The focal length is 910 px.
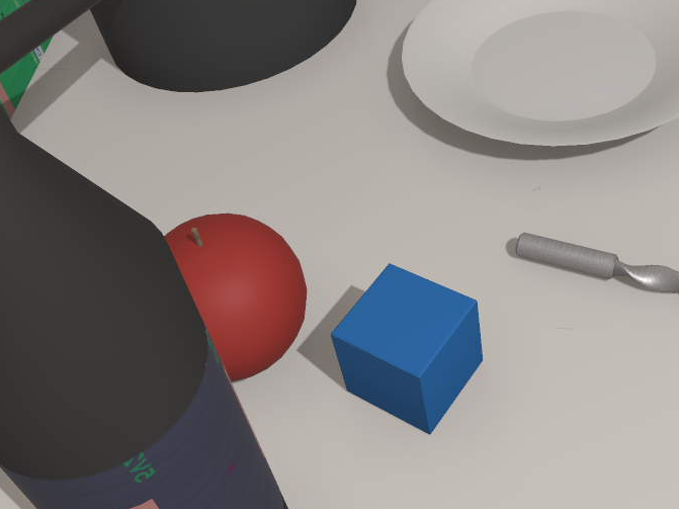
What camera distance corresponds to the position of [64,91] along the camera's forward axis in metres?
0.658

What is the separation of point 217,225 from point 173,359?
177mm

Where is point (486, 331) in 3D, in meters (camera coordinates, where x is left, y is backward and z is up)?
(-0.073, -0.453, -0.038)

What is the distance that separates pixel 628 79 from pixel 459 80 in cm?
10.2

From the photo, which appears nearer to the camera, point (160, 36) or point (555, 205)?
point (555, 205)

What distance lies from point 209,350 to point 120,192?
0.311m

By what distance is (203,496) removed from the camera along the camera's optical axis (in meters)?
0.292

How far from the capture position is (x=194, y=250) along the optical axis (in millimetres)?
416

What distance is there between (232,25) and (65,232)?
39.1 centimetres

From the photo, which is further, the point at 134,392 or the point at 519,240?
the point at 519,240

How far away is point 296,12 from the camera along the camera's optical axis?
1.981 feet

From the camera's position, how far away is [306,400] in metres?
0.444

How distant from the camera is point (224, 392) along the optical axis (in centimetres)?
29.4

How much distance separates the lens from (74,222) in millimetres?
228

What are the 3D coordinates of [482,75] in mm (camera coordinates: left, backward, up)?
(-91, -581, 114)

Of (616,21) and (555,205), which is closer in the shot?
(555,205)

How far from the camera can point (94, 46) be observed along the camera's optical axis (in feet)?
2.270
